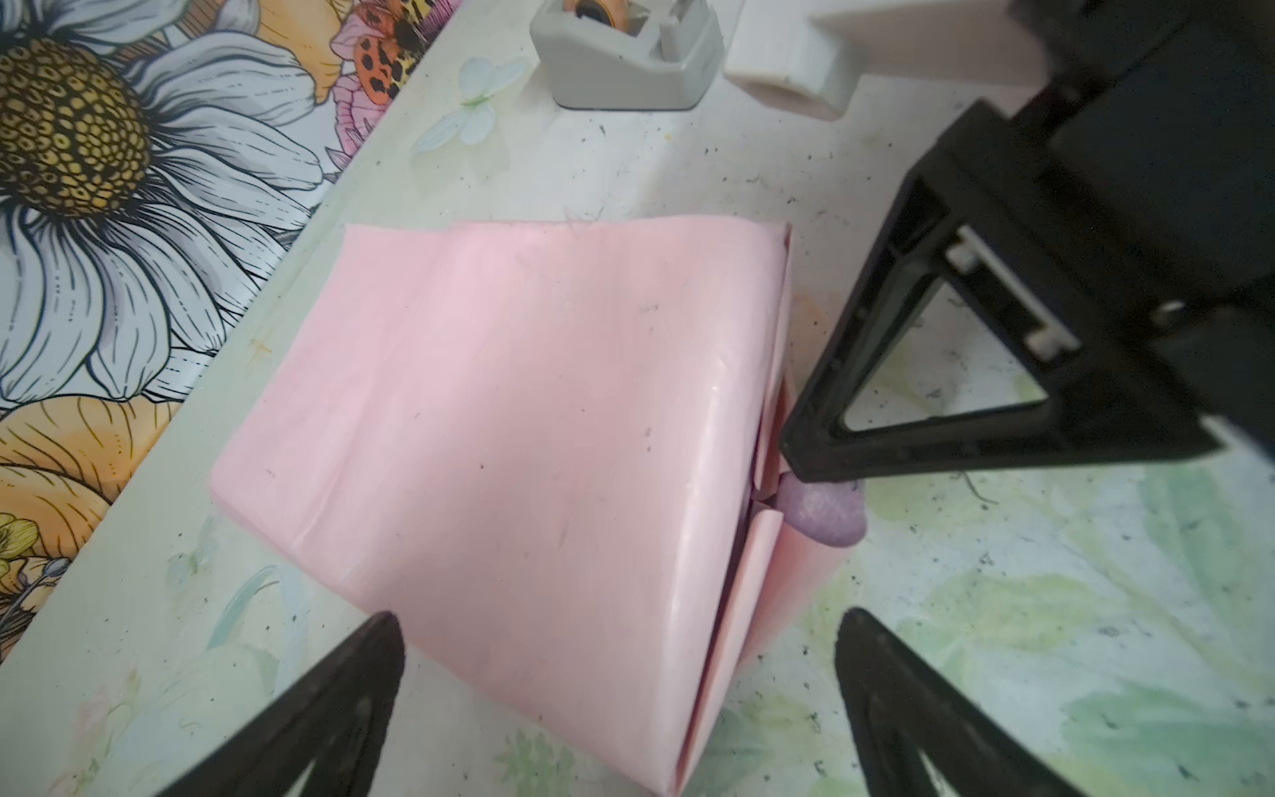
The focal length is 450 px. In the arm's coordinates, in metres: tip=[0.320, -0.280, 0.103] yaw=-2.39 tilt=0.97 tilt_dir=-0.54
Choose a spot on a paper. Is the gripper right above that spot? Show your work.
Paper: pixel (518, 427)
Where the gripper would land: (639, 639)
Error right in the image ≈ -0.038 m
Error up in the image ≈ 0.055 m
Image right, in the arm's axes = (cos(yaw), sin(yaw)) = (cos(-2.39), sin(-2.39)) = (-0.731, -0.683)
Image up, in the arm's axes = (-sin(yaw), cos(yaw)) = (0.683, -0.731)
Move = error right · image right + error up · image up = -0.038 · (-0.731, -0.683) + 0.055 · (0.683, -0.731) = (0.065, -0.014) m
New position = tip + move = (0.320, -0.280) + (0.065, -0.014) = (0.385, -0.294) m
Length of the move = √(0.065² + (-0.014)²) = 0.066 m
Lined up (within 0.02 m)? 0.066 ≥ 0.02, so no
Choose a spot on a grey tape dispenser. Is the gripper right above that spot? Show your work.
Grey tape dispenser: pixel (621, 54)
Where the gripper would land: (639, 639)
Error right in the image ≈ -0.018 m
Error up in the image ≈ 0.289 m
Image right, in the arm's axes = (cos(yaw), sin(yaw)) = (cos(-2.39), sin(-2.39)) = (-0.731, -0.683)
Image up, in the arm's axes = (-sin(yaw), cos(yaw)) = (0.683, -0.731)
Move = error right · image right + error up · image up = -0.018 · (-0.731, -0.683) + 0.289 · (0.683, -0.731) = (0.211, -0.199) m
New position = tip + move = (0.320, -0.280) + (0.211, -0.199) = (0.531, -0.479) m
Length of the move = √(0.211² + (-0.199)²) = 0.290 m
Lined up (within 0.02 m)? 0.290 ≥ 0.02, so no
